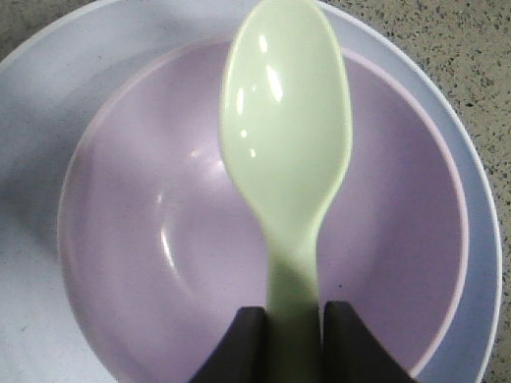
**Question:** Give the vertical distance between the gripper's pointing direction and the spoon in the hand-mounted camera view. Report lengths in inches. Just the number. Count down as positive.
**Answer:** -2.0

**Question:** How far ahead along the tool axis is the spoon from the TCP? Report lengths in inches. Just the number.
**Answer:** 0.6

